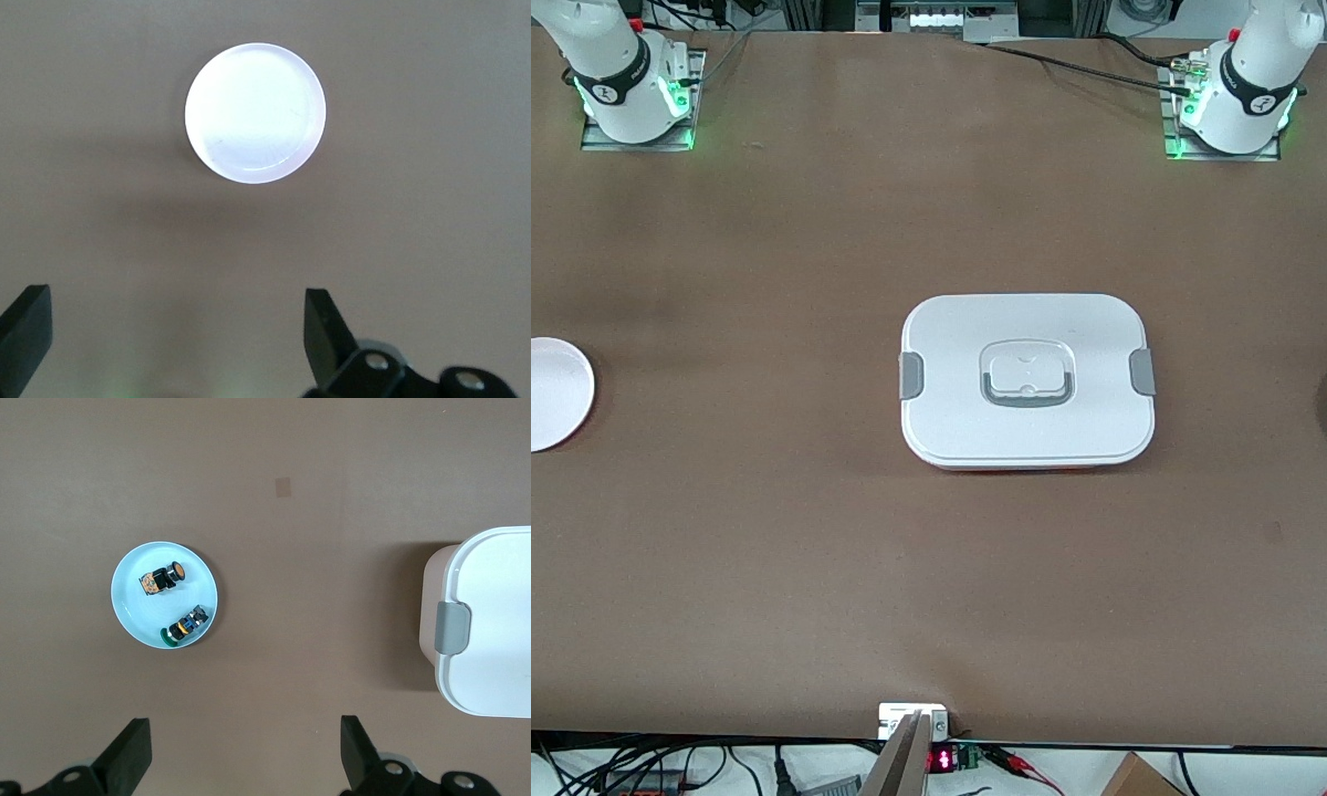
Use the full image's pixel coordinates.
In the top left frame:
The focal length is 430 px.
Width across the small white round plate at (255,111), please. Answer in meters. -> ~0.187 metres
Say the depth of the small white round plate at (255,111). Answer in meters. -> ~0.579 metres
